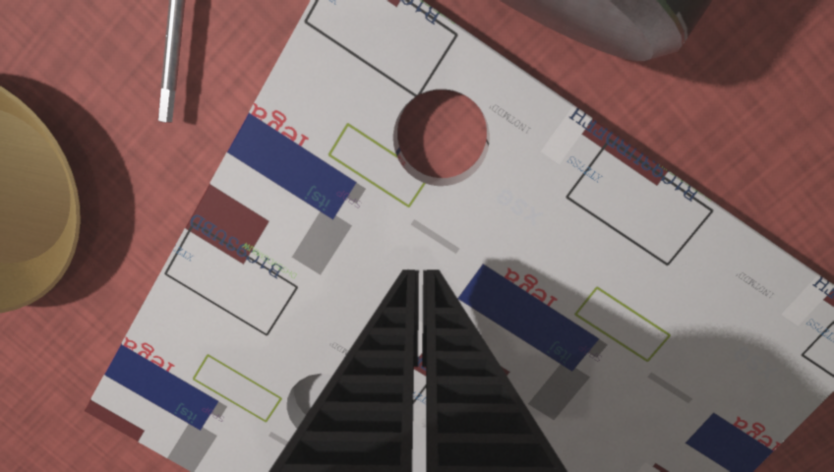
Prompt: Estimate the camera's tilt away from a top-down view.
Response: roughly 16°

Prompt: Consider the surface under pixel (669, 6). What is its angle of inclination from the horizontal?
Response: roughly 44°

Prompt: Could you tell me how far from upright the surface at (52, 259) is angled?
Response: roughly 39°

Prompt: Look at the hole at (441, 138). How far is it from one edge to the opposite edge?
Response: roughly 0.03 m

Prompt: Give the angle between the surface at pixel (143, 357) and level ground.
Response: roughly 0°

